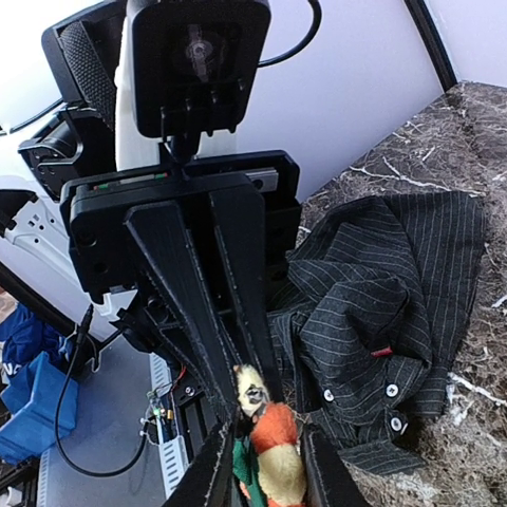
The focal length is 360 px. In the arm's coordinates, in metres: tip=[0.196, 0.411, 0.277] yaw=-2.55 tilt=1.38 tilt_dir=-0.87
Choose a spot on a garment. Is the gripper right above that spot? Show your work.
Garment: pixel (369, 316)
Where the gripper would land: (268, 437)
Gap right in the image ≈ 0.010 m
Gap up in the image ≈ 0.157 m
Image right, in the arm's axes = (cos(yaw), sin(yaw)) = (cos(-2.55), sin(-2.55)) = (-0.830, -0.558)
Image up, in the arm's axes = (-sin(yaw), cos(yaw)) = (0.558, -0.830)
Move = gap right × image right + gap up × image up = 0.010 × (-0.830, -0.558) + 0.157 × (0.558, -0.830) = (0.079, -0.136) m
Target = tip + move = (0.196, 0.411) + (0.079, -0.136) = (0.275, 0.275) m
Distance to move = √(0.079² + (-0.136)²) = 0.157 m
Lined up (within 0.02 m)? 0.157 ≥ 0.02, so no
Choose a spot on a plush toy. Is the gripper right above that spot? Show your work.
Plush toy: pixel (282, 481)
Where the gripper would land: (268, 437)
Gap right in the image ≈ 0.006 m
Gap up in the image ≈ -0.015 m
Image right, in the arm's axes = (cos(yaw), sin(yaw)) = (cos(-2.55), sin(-2.55)) = (-0.830, -0.558)
Image up, in the arm's axes = (-sin(yaw), cos(yaw)) = (0.558, -0.830)
Move = gap right × image right + gap up × image up = 0.006 × (-0.830, -0.558) + (-0.015) × (0.558, -0.830) = (-0.013, 0.009) m
Target = tip + move = (0.196, 0.411) + (-0.013, 0.009) = (0.183, 0.420) m
Distance to move = √((-0.013)² + 0.009²) = 0.016 m
Lined up (within 0.02 m)? 0.016 < 0.02, so yes
